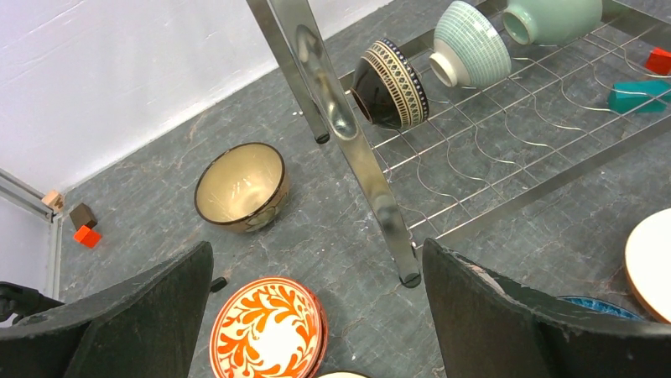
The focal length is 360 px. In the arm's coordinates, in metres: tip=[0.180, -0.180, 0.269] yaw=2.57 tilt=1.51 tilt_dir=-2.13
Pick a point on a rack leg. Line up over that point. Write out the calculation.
Rack leg: at (324, 88)
Where the gripper would land: (399, 371)
Gap right in the picture ≈ 0.000 m
Gap up in the picture ≈ 0.128 m
Picture right, in the arm's axes = (cos(yaw), sin(yaw)) = (cos(2.57), sin(2.57)) = (-0.841, 0.541)
Picture up, in the arm's axes = (-sin(yaw), cos(yaw)) = (-0.541, -0.841)
Move = gap right × picture right + gap up × picture up = 0.000 × (-0.841, 0.541) + 0.128 × (-0.541, -0.841) = (-0.069, -0.108) m
Goal = tip + move = (0.180, -0.180) + (-0.069, -0.108) = (0.111, -0.288) m
Length of the move = √((-0.069)² + (-0.108)²) = 0.128 m
Lined up before moving (within 0.02 m)? 0.128 ≥ 0.02, so no
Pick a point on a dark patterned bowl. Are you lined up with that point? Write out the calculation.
Dark patterned bowl: at (387, 90)
Where the gripper would land: (399, 371)
Gap right in the picture ≈ 0.039 m, ignoring height (the point only appears left of the landing spot because of the viewpoint)
Gap up in the picture ≈ 0.259 m
Picture right, in the arm's axes = (cos(yaw), sin(yaw)) = (cos(2.57), sin(2.57)) = (-0.841, 0.541)
Picture up, in the arm's axes = (-sin(yaw), cos(yaw)) = (-0.541, -0.841)
Move = gap right × picture right + gap up × picture up = 0.039 × (-0.841, 0.541) + 0.259 × (-0.541, -0.841) = (-0.173, -0.197) m
Goal = tip + move = (0.180, -0.180) + (-0.173, -0.197) = (0.007, -0.377) m
Length of the move = √((-0.173)² + (-0.197)²) = 0.262 m
Lined up (within 0.02 m)? 0.262 ≥ 0.02, so no
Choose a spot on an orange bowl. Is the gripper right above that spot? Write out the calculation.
Orange bowl: at (267, 339)
Where the gripper would land: (399, 371)
Gap right in the picture ≈ -0.132 m
Gap up in the picture ≈ 0.035 m
Picture right, in the arm's axes = (cos(yaw), sin(yaw)) = (cos(2.57), sin(2.57)) = (-0.841, 0.541)
Picture up, in the arm's axes = (-sin(yaw), cos(yaw)) = (-0.541, -0.841)
Move = gap right × picture right + gap up × picture up = -0.132 × (-0.841, 0.541) + 0.035 × (-0.541, -0.841) = (0.092, -0.101) m
Goal = tip + move = (0.180, -0.180) + (0.092, -0.101) = (0.272, -0.281) m
Length of the move = √(0.092² + (-0.101)²) = 0.137 m
Lined up (within 0.02 m)? 0.137 ≥ 0.02, so no
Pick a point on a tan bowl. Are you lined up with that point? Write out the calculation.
Tan bowl: at (245, 182)
Where the gripper would land: (399, 371)
Gap right in the picture ≈ -0.180 m
Gap up in the picture ≈ 0.256 m
Picture right, in the arm's axes = (cos(yaw), sin(yaw)) = (cos(2.57), sin(2.57)) = (-0.841, 0.541)
Picture up, in the arm's axes = (-sin(yaw), cos(yaw)) = (-0.541, -0.841)
Move = gap right × picture right + gap up × picture up = -0.180 × (-0.841, 0.541) + 0.256 × (-0.541, -0.841) = (0.013, -0.313) m
Goal = tip + move = (0.180, -0.180) + (0.013, -0.313) = (0.193, -0.493) m
Length of the move = √(0.013² + (-0.313)²) = 0.313 m
Lined up (within 0.02 m)? 0.313 ≥ 0.02, so no
